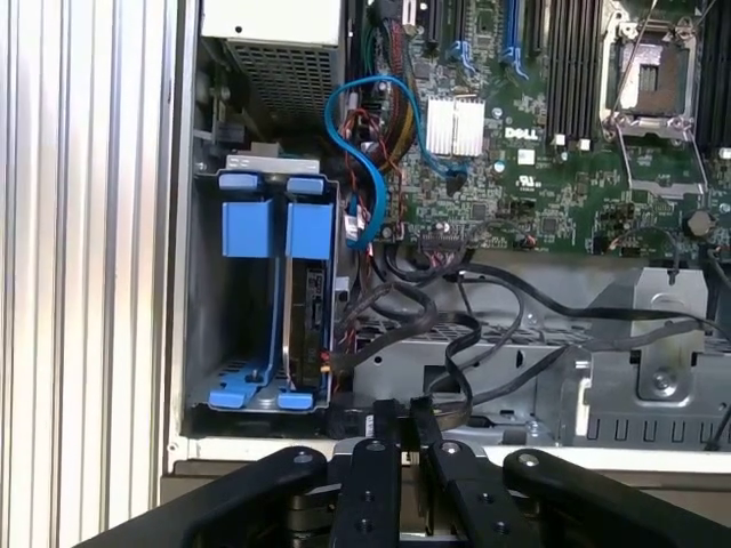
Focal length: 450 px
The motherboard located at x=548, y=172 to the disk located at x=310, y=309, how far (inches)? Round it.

9 inches.

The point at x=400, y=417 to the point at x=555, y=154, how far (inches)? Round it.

12 inches.

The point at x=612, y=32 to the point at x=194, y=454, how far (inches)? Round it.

16 inches.

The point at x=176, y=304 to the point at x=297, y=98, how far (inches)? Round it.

6 inches.

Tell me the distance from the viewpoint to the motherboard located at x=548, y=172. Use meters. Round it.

0.36 meters.

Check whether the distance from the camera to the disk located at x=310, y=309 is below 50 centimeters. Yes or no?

Yes.

